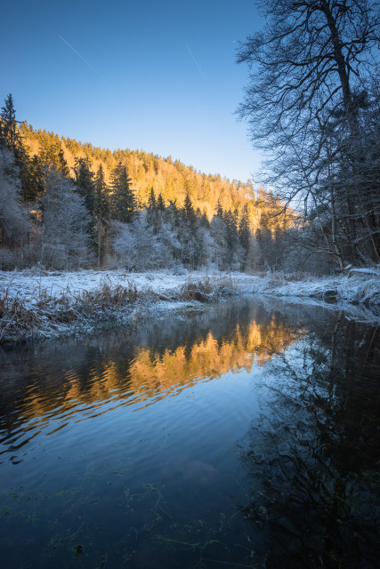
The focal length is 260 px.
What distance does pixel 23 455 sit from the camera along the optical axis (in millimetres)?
2588

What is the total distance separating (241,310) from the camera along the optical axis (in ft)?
46.0

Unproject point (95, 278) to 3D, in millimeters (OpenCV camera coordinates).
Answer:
(-5491, -337, 14984)

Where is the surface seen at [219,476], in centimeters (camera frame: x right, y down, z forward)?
(24, 159, 212)

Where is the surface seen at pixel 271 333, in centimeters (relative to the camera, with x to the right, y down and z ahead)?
(250, 151, 785)

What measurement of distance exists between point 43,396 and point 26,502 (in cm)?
222

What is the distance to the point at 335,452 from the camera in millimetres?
2312

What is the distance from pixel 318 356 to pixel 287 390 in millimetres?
1923

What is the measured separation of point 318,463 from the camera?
2.17m

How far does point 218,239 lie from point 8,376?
177 feet

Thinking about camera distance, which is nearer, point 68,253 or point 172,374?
point 172,374

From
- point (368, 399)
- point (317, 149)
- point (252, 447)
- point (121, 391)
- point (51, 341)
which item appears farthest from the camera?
point (51, 341)

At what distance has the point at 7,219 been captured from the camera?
21.2 metres

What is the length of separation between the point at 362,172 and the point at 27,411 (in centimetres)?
768

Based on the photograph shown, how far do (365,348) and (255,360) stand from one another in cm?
254

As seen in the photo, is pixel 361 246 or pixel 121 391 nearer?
pixel 121 391

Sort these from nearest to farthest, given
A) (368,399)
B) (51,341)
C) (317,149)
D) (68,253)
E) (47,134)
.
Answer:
1. (368,399)
2. (317,149)
3. (51,341)
4. (68,253)
5. (47,134)

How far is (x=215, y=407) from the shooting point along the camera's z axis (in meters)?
3.42

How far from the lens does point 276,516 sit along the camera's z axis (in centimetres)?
173

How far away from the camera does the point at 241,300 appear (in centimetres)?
1947

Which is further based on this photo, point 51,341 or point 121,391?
point 51,341

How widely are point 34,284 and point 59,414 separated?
8311 millimetres

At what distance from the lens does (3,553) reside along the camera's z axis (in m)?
1.56
